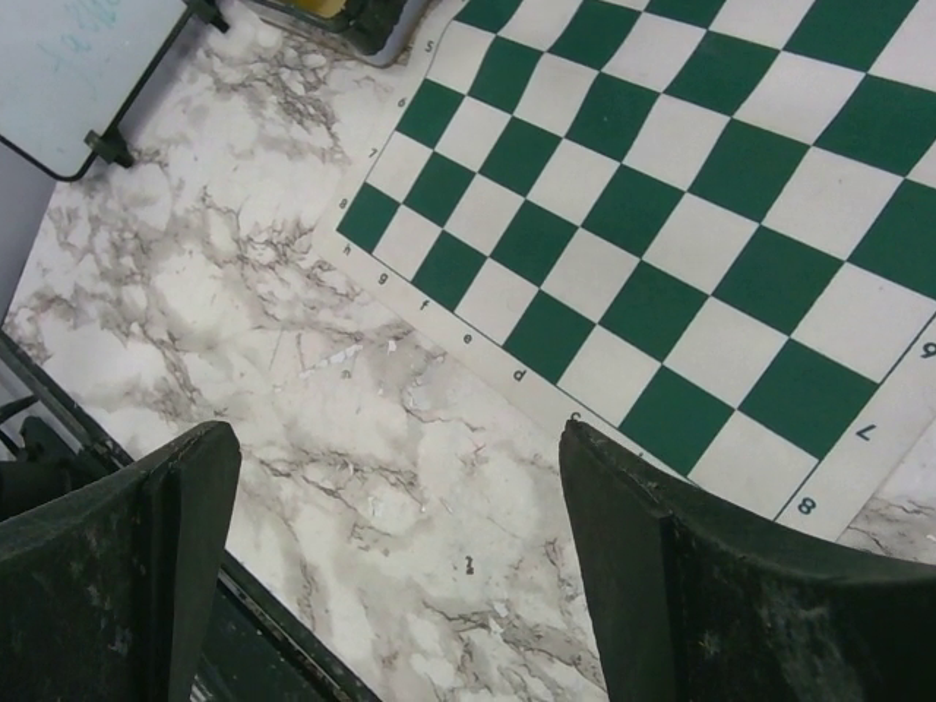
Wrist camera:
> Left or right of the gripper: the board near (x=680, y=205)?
right
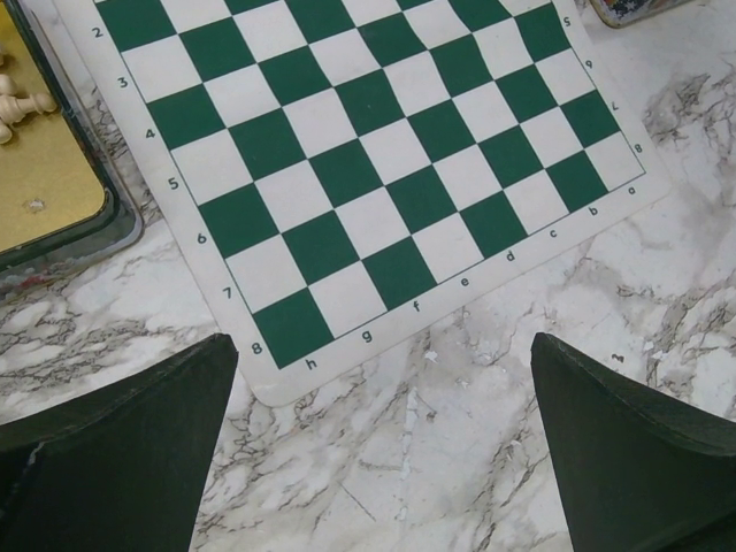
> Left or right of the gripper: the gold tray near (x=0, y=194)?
left
